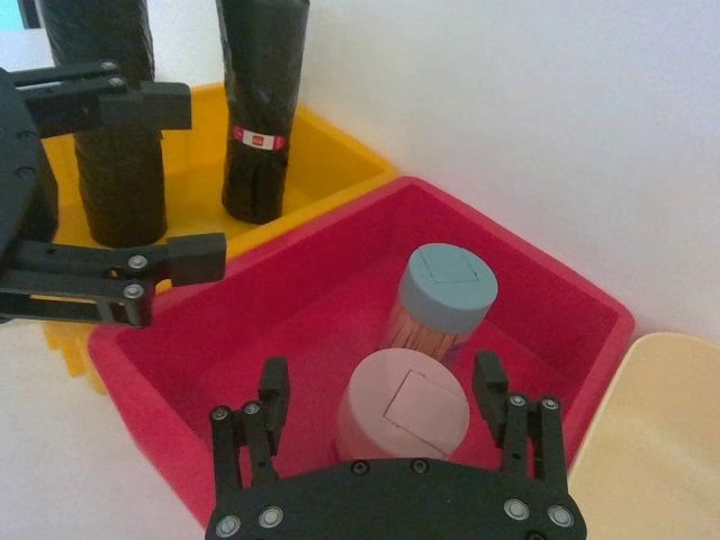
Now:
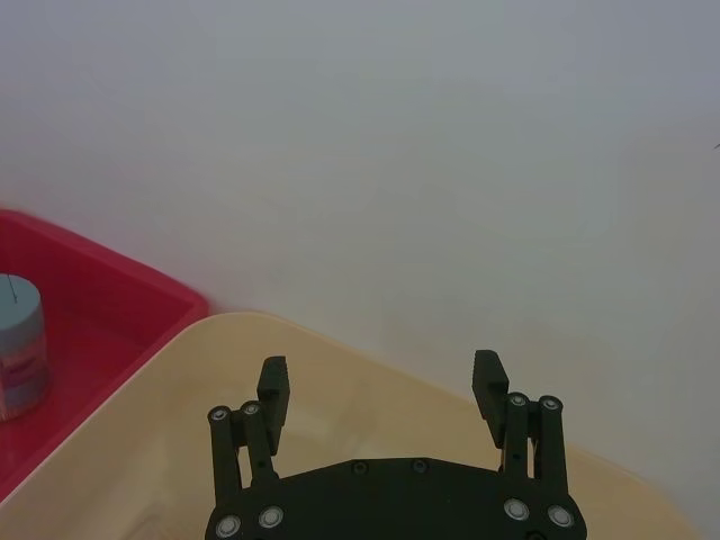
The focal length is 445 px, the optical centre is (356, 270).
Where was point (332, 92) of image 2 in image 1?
out of view
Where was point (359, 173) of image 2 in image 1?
out of view
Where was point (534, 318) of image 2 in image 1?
out of view
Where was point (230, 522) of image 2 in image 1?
on the gripper
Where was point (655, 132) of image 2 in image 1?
out of view
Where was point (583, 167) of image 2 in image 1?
out of view
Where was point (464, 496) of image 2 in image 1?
on the gripper
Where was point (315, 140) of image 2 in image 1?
out of view
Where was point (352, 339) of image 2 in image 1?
out of view
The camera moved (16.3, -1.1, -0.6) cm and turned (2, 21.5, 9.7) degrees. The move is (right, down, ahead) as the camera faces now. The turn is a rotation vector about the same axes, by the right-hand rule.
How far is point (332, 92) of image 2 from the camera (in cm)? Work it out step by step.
Same point in image 1: out of view, so can't triangulate
Depth ≈ 20.5 cm
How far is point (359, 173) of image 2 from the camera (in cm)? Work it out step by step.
Same point in image 1: out of view, so can't triangulate
Depth ≈ 22.2 cm
